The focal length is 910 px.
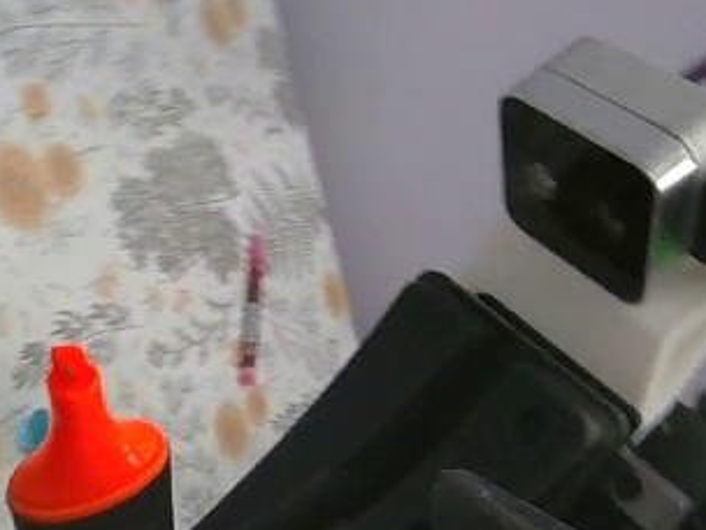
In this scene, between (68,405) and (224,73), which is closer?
(68,405)

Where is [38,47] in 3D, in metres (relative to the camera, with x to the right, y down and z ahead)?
(-0.171, -0.120, 0.492)

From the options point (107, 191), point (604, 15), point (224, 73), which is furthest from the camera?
point (604, 15)

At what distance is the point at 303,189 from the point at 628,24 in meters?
0.267

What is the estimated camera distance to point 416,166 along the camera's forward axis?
81.2cm

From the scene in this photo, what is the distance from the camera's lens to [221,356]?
23.40 inches

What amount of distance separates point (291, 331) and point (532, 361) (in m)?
0.497

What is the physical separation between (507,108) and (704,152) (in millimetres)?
38

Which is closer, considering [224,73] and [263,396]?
[263,396]

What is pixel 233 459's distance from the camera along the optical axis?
58.0 cm

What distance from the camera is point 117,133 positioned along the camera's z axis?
542 mm

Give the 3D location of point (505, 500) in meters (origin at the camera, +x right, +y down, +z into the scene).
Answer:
(0.020, 0.032, 0.126)

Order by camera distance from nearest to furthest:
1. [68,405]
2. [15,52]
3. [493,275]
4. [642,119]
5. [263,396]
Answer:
[68,405] < [642,119] < [493,275] < [15,52] < [263,396]

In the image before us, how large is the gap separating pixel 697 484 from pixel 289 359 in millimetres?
480

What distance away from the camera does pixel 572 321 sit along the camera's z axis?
20.9 centimetres

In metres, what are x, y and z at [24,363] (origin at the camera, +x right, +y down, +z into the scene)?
(-0.161, 0.047, 0.428)

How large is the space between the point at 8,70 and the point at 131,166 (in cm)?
10.3

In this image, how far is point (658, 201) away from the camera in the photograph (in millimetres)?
181

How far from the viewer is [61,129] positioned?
1.626 feet

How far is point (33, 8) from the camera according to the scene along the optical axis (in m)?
0.498

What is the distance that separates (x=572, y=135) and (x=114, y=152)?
394 mm

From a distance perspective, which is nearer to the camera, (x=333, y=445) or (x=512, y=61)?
(x=333, y=445)

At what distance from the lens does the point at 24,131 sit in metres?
0.466
